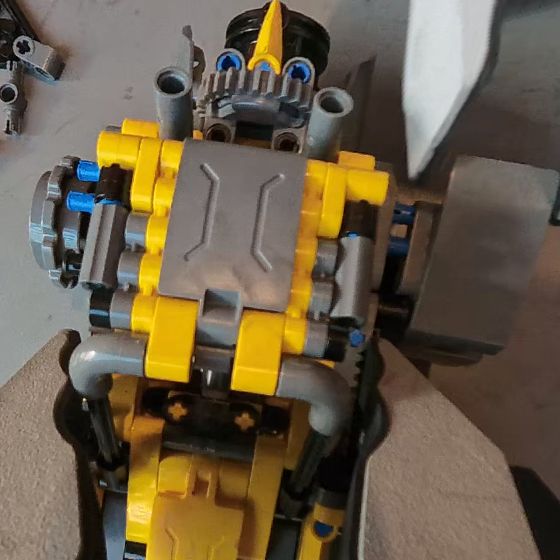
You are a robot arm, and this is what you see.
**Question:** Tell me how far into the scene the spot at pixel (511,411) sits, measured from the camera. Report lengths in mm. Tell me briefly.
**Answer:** It's 187 millimetres away.

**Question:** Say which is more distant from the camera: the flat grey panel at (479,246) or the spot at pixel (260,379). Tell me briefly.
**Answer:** The flat grey panel at (479,246) lies farther out.

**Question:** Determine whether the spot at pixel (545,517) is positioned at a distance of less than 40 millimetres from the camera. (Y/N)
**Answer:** N.

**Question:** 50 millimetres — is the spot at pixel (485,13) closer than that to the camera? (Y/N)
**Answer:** N.

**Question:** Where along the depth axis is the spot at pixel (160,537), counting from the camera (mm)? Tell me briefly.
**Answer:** It's 122 millimetres away.

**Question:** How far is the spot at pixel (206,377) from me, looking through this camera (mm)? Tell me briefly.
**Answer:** I'd say 117 millimetres.

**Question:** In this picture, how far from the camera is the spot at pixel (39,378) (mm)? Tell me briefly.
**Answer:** 104 millimetres, roughly.

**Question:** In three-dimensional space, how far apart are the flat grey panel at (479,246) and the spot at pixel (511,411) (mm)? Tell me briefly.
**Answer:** Just about 83 millimetres.

